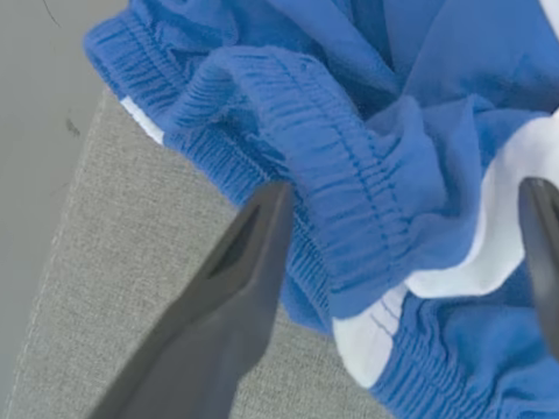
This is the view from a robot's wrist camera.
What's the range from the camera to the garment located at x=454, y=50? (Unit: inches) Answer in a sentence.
The range from the camera to the garment located at x=454, y=50 is 5.7 inches.

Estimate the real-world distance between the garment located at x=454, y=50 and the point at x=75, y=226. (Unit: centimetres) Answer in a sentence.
Taking depth into account, the garment located at x=454, y=50 and the point at x=75, y=226 are 17.6 centimetres apart.

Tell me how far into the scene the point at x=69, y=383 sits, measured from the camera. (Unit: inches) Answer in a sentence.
Looking through the camera, the point at x=69, y=383 is about 9.9 inches away.

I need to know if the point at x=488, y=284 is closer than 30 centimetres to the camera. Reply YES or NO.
YES.

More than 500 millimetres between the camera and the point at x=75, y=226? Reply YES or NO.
NO.

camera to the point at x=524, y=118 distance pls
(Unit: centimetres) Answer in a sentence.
Looking through the camera, the point at x=524, y=118 is about 12.3 centimetres away.

